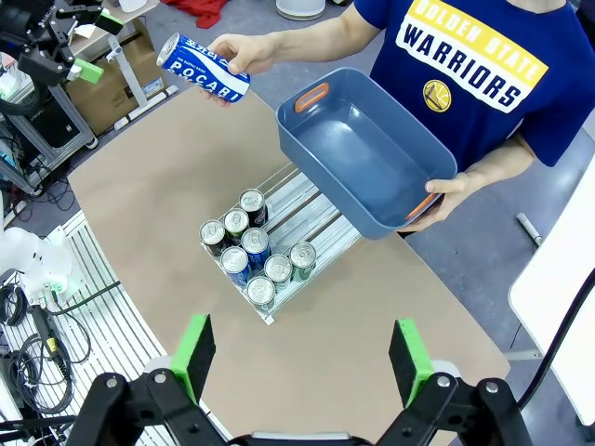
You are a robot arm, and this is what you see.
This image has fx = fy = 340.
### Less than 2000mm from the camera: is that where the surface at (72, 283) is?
yes

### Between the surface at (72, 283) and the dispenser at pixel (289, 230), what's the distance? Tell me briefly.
Estimated: 673mm.

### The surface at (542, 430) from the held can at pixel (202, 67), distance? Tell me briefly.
Around 2366mm.

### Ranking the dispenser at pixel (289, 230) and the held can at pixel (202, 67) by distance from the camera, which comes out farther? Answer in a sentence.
The dispenser, it's more distant.

